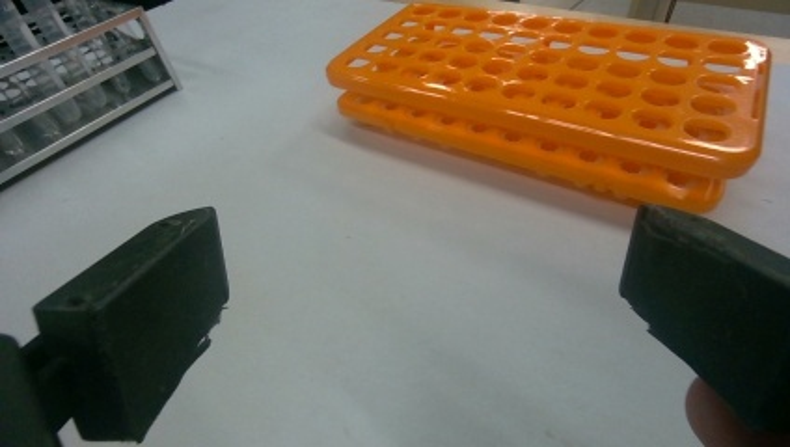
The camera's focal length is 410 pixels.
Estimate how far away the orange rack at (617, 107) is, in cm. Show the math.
True span ≈ 23.4 cm
Opposite edges: (329, 74), (760, 129)
Apparent span = √((760 - 329)² + (129 - 74)²) = 434 px
Distance from the camera = focal length × true span / apparent span = 410 × 23.4 / 434 = 22.1 cm
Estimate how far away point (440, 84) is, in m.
0.24
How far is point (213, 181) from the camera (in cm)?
27.9
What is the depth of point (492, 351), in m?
0.17
